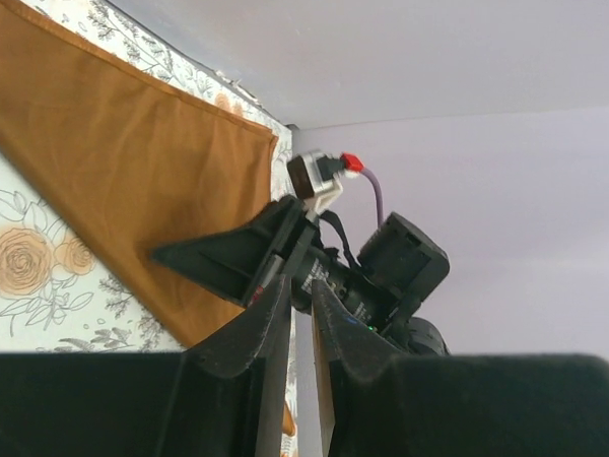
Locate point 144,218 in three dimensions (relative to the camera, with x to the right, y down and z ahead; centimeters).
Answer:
(-13.0, -0.8, 32.2)

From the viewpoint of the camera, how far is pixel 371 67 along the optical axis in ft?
1.573

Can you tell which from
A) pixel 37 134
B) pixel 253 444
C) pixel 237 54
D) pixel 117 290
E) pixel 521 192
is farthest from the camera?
pixel 521 192

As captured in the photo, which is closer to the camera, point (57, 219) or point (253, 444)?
point (253, 444)

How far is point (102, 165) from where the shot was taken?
0.921ft

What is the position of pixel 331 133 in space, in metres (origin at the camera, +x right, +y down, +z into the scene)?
(0.050, -0.174, 0.738)

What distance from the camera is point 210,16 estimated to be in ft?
1.160

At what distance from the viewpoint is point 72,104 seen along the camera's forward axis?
25.7 cm

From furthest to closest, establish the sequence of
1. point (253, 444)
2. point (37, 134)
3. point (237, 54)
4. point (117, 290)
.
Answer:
point (237, 54), point (117, 290), point (37, 134), point (253, 444)

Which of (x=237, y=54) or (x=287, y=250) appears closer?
(x=287, y=250)

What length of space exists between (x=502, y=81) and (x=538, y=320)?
38.0 cm

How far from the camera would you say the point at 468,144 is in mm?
670

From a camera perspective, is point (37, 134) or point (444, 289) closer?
point (37, 134)

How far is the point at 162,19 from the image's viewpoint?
1.125 ft

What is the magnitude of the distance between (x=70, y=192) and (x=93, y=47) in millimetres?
105

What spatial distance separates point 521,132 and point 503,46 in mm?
268

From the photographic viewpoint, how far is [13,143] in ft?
0.712

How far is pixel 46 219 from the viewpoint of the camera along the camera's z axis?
9.40 inches

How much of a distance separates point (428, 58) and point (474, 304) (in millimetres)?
411

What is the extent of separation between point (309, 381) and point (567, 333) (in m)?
0.440

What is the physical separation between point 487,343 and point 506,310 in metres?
0.065

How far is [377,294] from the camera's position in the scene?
13.89 inches

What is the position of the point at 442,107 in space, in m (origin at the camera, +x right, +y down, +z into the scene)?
(0.218, -0.192, 0.632)
